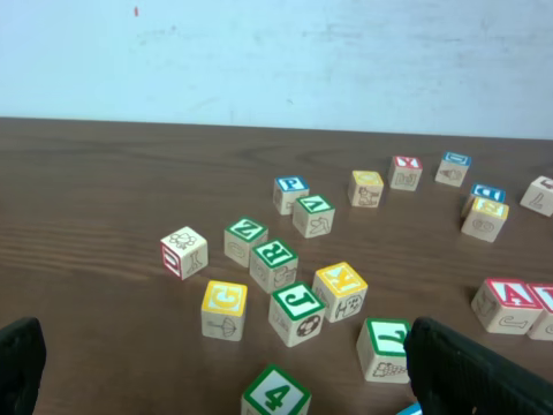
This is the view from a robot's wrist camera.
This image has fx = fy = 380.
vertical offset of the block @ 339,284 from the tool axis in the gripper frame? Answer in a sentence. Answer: It's 11 centimetres down.
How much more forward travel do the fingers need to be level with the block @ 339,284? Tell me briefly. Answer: 16 centimetres in the pointing direction.
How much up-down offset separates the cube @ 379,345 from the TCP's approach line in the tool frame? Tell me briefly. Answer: 11 centimetres down relative to the gripper axis.
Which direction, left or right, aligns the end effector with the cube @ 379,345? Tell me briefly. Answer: right
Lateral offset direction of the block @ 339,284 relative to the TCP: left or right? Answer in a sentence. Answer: The answer is right.
